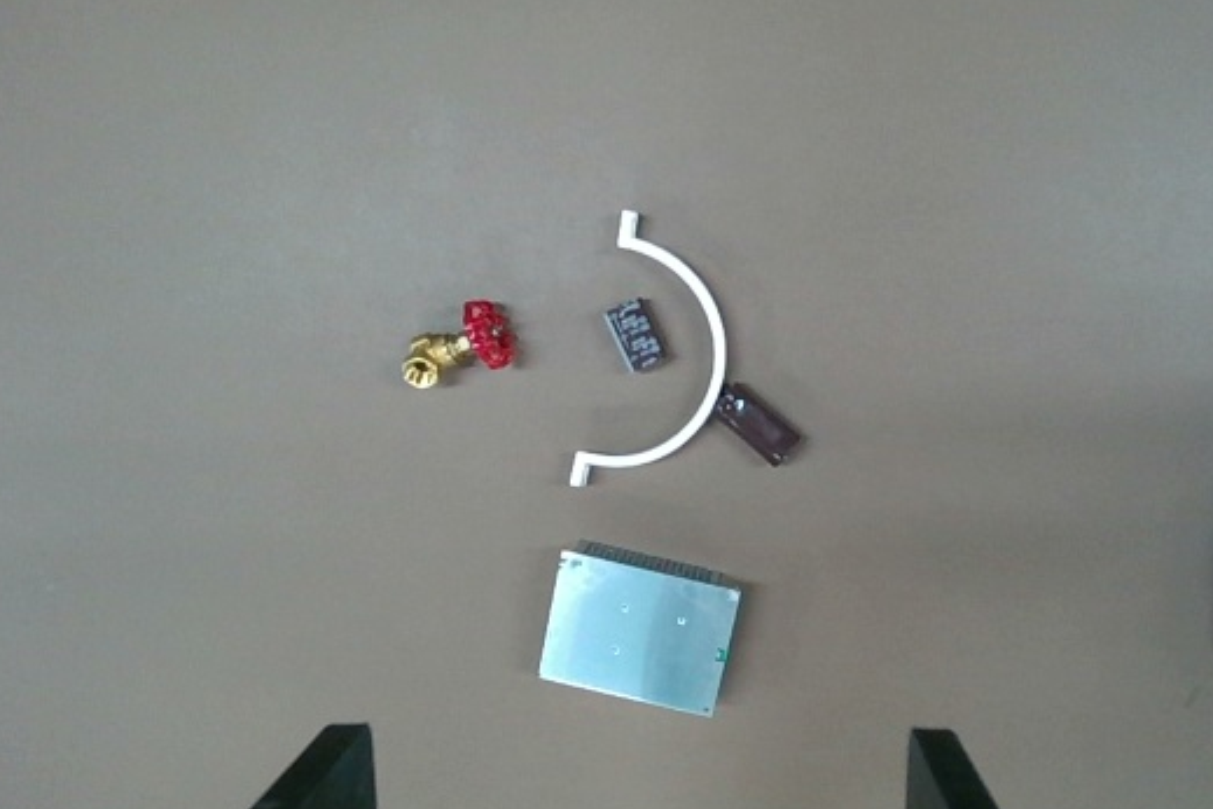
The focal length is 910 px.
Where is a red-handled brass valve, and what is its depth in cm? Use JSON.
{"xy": [484, 337], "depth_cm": 62.1}
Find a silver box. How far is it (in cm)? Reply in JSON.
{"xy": [639, 623], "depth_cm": 64.6}
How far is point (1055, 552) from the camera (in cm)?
65.9
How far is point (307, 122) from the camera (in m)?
0.651
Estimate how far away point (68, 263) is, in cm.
67.6
